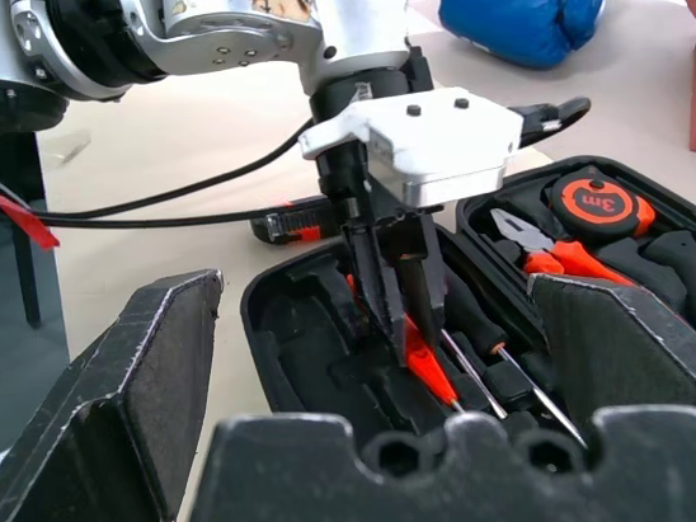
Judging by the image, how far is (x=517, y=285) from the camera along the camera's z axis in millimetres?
287

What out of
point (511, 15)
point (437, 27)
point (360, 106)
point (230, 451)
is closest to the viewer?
point (230, 451)

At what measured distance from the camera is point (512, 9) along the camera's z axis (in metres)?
0.51

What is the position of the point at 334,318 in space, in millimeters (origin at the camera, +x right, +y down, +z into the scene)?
(-7, 32, 289)

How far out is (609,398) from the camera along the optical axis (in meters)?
0.08

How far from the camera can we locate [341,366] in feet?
0.88

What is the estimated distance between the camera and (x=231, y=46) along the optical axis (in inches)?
8.81

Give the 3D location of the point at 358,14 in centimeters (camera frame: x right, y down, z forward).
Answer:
(0.5, -10.5, 21.8)

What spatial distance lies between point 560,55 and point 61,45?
463 mm

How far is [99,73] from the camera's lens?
0.25 m

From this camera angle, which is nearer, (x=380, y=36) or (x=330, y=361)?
(x=380, y=36)

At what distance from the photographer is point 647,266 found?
0.975 feet

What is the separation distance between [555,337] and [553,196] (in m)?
0.27

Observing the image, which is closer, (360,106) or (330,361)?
(360,106)

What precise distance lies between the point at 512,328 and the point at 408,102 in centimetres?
14.1

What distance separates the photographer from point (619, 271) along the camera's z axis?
0.30 m

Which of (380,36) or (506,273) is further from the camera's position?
(506,273)

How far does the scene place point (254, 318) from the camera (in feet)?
0.91

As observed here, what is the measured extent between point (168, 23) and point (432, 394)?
20.3cm

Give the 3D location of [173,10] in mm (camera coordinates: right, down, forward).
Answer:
(-72, -103, 209)

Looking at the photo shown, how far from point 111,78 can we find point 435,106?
163mm

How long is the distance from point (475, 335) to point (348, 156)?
0.12 metres

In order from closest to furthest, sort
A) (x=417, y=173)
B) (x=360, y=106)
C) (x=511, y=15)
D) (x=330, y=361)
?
1. (x=417, y=173)
2. (x=360, y=106)
3. (x=330, y=361)
4. (x=511, y=15)
